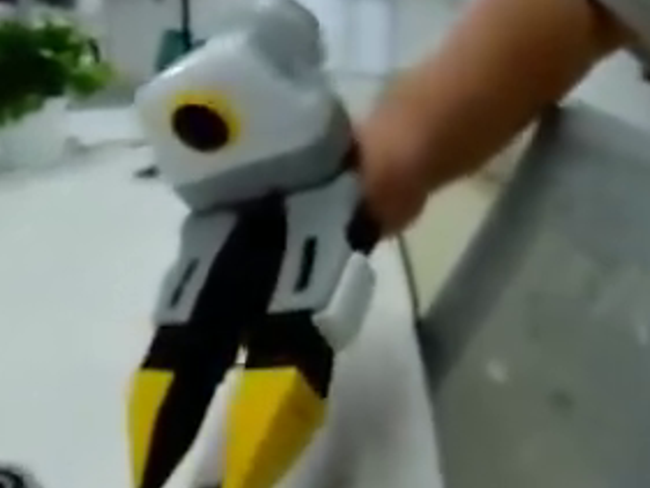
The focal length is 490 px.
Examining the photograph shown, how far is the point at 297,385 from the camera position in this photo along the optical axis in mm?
147

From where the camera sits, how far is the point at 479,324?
329 millimetres

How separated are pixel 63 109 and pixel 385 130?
0.749m

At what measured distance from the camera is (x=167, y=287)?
0.202 meters

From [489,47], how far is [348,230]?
7.24 inches

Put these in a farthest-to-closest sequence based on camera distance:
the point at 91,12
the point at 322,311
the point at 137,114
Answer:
the point at 91,12
the point at 137,114
the point at 322,311

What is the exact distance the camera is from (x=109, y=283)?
36.8cm

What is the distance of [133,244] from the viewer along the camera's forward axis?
451mm

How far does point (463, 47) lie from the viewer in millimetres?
287

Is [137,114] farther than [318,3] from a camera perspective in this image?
No

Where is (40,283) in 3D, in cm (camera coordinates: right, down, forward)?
(-23.1, 2.7, 35.5)

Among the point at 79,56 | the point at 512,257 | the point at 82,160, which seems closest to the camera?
the point at 512,257

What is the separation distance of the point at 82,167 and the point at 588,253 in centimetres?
78.4

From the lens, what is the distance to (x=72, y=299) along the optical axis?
33.5 cm

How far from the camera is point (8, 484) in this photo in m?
0.146

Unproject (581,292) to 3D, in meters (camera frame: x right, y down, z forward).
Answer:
(0.149, 0.019, 0.254)

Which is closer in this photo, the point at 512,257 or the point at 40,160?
the point at 512,257

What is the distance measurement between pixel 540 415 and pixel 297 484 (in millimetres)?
139

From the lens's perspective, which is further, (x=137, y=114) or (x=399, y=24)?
(x=399, y=24)

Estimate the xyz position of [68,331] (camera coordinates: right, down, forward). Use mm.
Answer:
(-170, 56, 292)

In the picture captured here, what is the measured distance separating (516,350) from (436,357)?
0.075m

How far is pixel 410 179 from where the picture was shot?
0.269 m

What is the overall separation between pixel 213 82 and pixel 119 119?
1.389 metres
